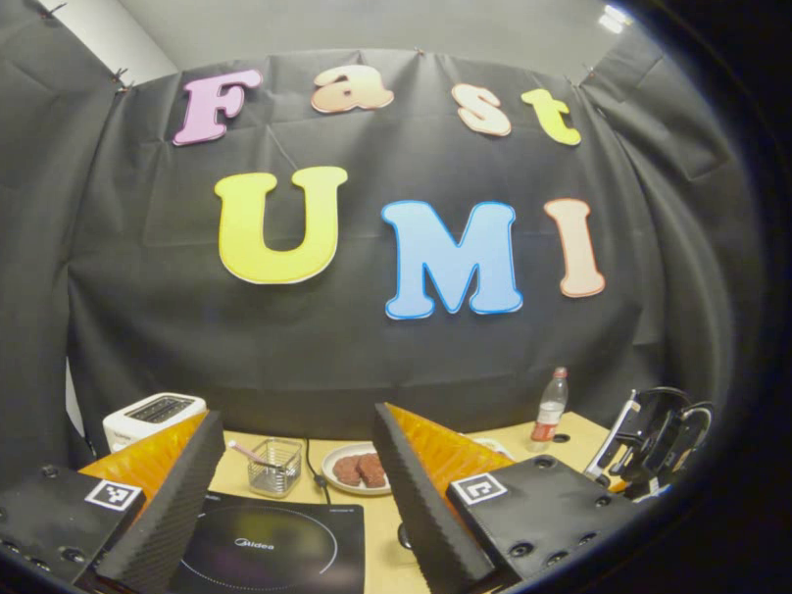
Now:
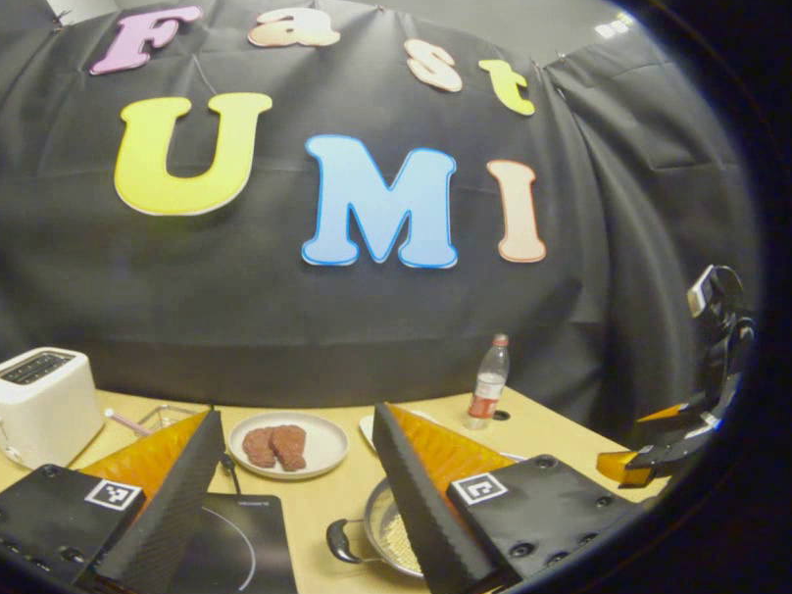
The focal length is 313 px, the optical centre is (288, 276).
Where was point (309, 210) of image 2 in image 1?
[389, 271]
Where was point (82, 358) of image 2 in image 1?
[200, 402]
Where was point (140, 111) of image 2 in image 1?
[232, 187]
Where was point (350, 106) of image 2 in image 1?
[414, 168]
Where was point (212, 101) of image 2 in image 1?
[294, 176]
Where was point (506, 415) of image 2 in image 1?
[566, 437]
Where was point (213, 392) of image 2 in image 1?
[313, 429]
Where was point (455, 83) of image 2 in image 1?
[504, 126]
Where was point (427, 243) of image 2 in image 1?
[495, 291]
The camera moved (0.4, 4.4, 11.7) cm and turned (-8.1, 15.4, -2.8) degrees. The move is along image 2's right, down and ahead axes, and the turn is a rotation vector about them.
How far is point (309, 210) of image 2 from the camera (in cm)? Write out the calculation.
Same point in image 1: (389, 271)
Lens distortion: too large to triangulate
Estimated depth ≈ 63.4 cm
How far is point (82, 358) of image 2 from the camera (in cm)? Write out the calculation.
Same point in image 1: (200, 402)
Lens distortion: too large to triangulate
Estimated depth ≈ 44.2 cm
